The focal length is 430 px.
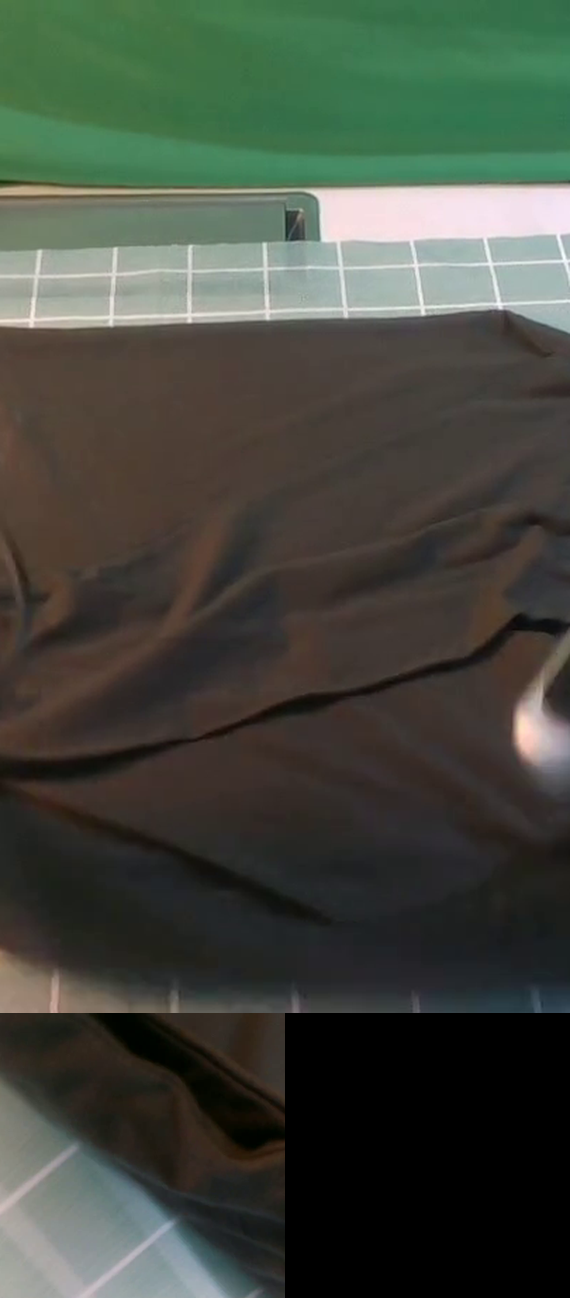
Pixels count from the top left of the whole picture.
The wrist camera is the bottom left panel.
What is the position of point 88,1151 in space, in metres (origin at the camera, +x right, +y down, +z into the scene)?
(-0.020, -0.001, 0.164)

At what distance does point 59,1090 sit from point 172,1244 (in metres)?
0.07

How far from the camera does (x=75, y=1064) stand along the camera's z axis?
154mm

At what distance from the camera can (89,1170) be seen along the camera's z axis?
0.17 meters

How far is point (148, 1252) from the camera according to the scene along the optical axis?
0.17 meters

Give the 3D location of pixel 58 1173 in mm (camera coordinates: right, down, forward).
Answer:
(-32, 7, 166)

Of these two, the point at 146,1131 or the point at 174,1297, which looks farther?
the point at 174,1297

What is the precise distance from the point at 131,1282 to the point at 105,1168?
4.9 centimetres

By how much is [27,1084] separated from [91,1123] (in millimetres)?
25

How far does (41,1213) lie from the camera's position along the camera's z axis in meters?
0.17

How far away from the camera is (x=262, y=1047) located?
15.8 cm

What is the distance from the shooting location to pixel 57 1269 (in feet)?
0.57

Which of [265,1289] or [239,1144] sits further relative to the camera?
[265,1289]

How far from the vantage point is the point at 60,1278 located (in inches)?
6.87

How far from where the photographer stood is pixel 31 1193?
0.548 feet
